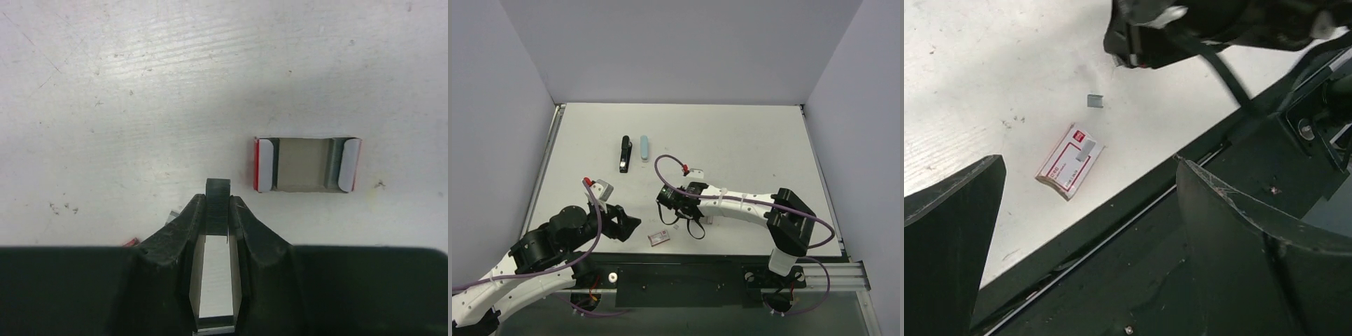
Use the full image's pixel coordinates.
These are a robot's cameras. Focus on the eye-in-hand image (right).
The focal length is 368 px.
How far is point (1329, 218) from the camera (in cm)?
47.4
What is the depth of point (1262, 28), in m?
0.184
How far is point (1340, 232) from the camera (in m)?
0.475
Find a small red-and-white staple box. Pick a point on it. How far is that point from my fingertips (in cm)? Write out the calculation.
Where the fingertips would meet: at (1089, 167), depth ≈ 14.9 cm
Small red-and-white staple box: at (1071, 161), depth ≈ 36.0 cm
Forward = object depth − fingertip depth = 36.0 − 14.9 = 21.1 cm
Right of the fingertips ≈ -2.5 cm
Down from the fingertips ≈ 1.8 cm
Straight-line distance = √(forward² + right² + down²) = √(21.1² + (-2.5)² + 1.8²) = 21.3 cm
